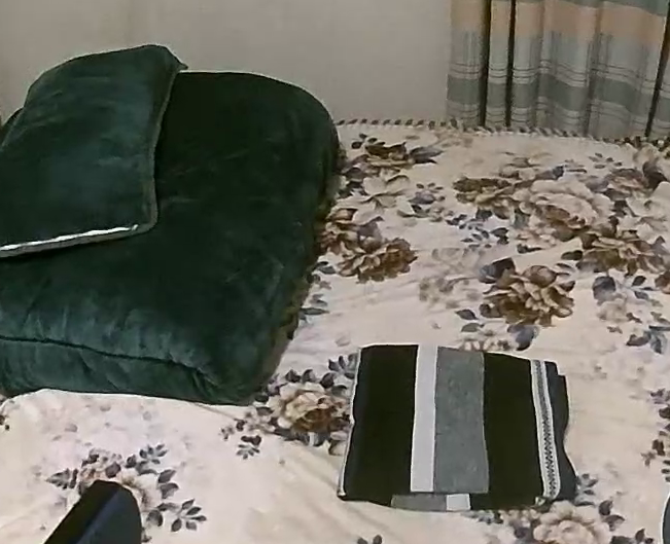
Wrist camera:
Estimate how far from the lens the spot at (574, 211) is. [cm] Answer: 120.3 cm
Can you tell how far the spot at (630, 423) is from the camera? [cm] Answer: 78.5 cm
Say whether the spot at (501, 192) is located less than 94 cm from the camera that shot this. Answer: nope
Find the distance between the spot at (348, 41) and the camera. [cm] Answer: 170.7 cm
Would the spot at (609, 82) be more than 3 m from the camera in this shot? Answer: nope
